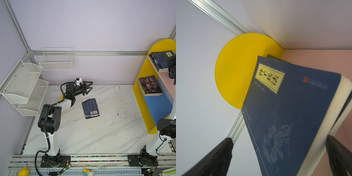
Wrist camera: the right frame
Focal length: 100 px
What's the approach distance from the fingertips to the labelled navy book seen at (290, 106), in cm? 2.6 centimeters
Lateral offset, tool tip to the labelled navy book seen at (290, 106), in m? 0.016 meters right
